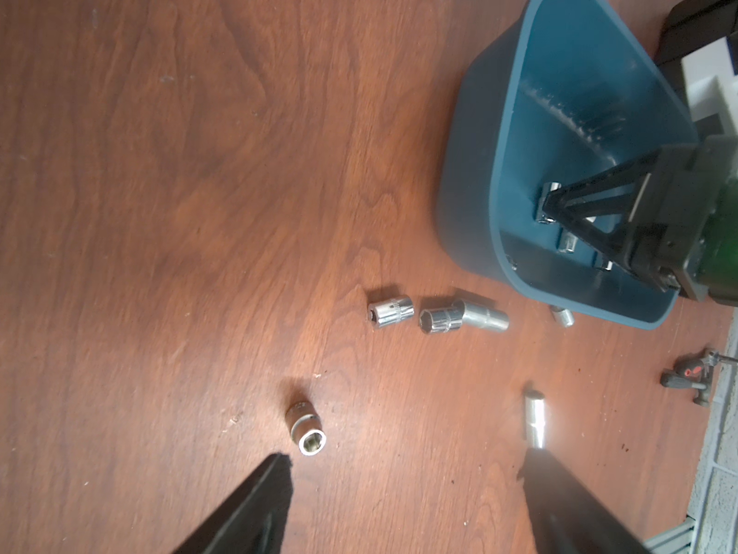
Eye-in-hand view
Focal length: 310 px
TCP advance needed to reach the stubby chrome socket at pixel x=486, y=318: 13.1 cm
the stubby chrome socket at pixel x=486, y=318 left/right from fingers: 5.5 cm to the right
